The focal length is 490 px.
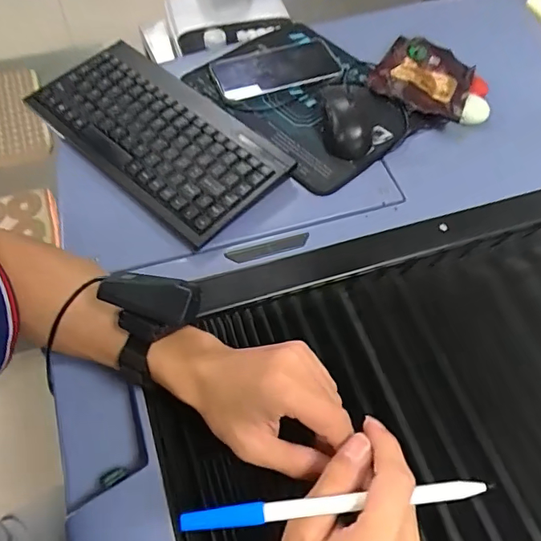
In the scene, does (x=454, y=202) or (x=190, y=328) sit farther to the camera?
(x=454, y=202)

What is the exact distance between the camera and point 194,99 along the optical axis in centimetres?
55.9

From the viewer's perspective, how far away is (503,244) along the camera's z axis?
0.514m

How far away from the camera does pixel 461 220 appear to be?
0.520 meters

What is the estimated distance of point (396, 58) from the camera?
0.639 meters

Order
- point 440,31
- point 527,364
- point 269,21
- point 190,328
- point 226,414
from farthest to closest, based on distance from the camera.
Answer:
point 269,21 > point 440,31 > point 527,364 > point 190,328 > point 226,414

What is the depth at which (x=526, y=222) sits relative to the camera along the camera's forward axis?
526 millimetres

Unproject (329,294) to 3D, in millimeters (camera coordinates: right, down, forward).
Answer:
(57, 24, 477)

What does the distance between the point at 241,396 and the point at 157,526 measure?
0.133 metres

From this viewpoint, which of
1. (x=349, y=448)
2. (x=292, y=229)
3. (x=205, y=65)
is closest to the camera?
(x=349, y=448)

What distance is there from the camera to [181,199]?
0.486m

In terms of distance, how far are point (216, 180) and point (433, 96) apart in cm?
31.1

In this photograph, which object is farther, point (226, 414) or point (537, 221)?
point (537, 221)

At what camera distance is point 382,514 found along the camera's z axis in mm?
260

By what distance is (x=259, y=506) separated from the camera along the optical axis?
279 millimetres

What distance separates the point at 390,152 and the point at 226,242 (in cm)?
22.5

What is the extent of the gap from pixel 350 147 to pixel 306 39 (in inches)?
8.08

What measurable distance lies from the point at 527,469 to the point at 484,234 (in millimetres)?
227

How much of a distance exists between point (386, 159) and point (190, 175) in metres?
0.221

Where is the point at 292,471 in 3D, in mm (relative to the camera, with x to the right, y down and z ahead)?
(14, 129, 316)

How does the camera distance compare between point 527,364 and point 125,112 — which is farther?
point 125,112

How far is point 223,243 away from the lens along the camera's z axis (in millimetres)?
488

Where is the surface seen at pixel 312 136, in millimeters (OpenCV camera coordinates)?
(50, -159, 586)
